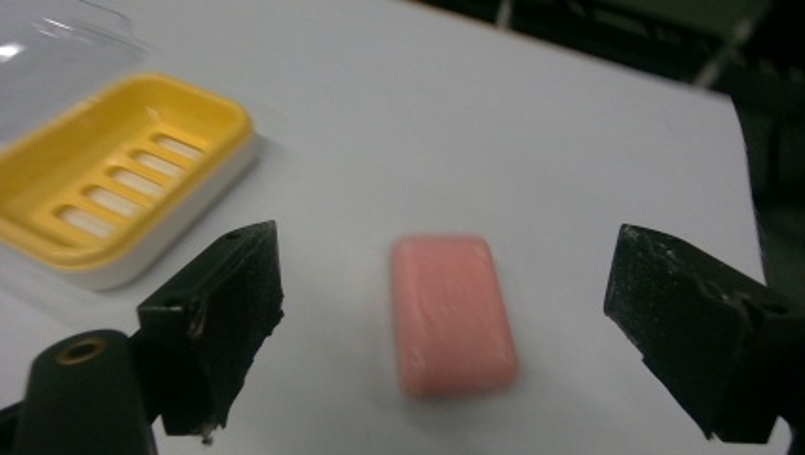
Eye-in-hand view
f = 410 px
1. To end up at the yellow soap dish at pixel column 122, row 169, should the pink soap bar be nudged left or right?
Left
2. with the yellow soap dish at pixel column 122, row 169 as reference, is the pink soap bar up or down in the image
Down
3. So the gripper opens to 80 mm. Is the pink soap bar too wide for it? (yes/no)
No
